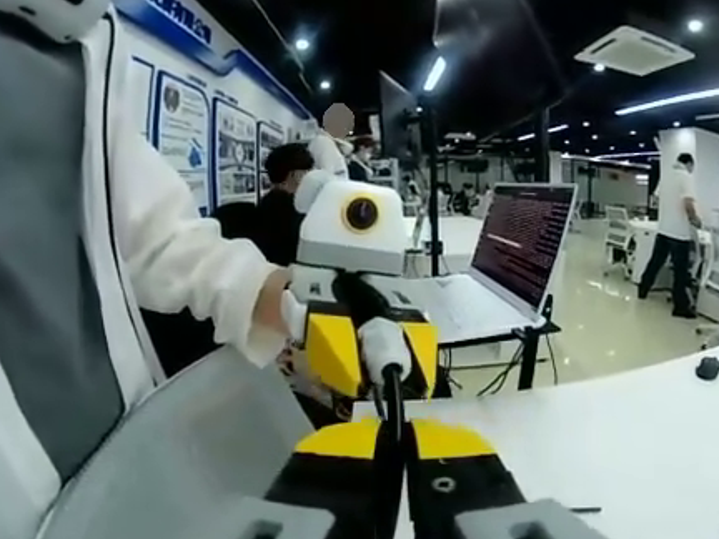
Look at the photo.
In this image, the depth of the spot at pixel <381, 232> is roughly 0.24 m.
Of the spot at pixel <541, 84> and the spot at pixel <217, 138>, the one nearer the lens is the spot at pixel <541, 84>.
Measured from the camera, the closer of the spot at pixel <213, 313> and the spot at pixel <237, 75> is the spot at pixel <213, 313>.
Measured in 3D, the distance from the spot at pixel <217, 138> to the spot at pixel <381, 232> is 2.57 m.
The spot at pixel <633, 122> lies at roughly 3.95 m from the camera.
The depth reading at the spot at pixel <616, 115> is 4.03 m.
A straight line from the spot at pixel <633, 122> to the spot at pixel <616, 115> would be 0.33 m long.
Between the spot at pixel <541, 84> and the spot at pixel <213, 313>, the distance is 0.50 m.
